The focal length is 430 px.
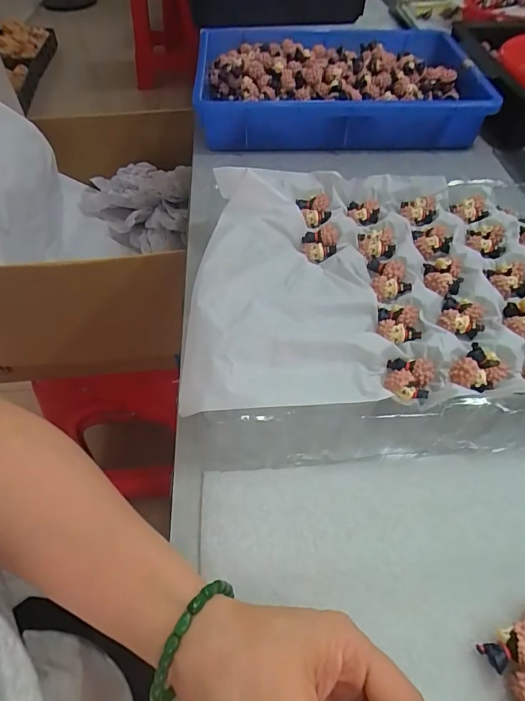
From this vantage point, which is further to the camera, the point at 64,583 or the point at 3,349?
the point at 3,349

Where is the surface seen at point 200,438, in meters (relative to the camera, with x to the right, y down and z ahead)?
(-0.044, 0.062, 0.303)

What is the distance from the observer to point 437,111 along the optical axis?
517 mm

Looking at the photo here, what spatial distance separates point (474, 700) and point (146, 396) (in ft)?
2.009

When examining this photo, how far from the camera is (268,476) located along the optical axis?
0.938 ft

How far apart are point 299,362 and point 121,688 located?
26.8 cm

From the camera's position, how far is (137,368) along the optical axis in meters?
0.662

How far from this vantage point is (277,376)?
0.925 feet

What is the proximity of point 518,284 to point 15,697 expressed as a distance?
0.441m

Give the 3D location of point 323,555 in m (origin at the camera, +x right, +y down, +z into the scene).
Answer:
(0.037, 0.123, 0.256)

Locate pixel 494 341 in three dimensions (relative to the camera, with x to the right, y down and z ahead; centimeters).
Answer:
(17.1, -0.7, 31.6)

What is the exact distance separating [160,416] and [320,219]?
1.648 ft

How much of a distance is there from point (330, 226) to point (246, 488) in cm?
23.8

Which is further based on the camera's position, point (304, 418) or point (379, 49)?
point (379, 49)

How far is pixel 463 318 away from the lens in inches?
12.73

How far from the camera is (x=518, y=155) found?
0.565 m

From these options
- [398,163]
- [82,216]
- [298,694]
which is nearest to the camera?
[298,694]

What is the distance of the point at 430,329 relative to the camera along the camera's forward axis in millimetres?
325

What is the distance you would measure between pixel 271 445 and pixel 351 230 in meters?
0.212

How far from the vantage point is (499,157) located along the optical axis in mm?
558

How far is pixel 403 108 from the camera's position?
515 millimetres

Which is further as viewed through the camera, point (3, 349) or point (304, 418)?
point (3, 349)

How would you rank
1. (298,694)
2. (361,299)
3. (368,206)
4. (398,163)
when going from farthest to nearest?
1. (398,163)
2. (368,206)
3. (361,299)
4. (298,694)
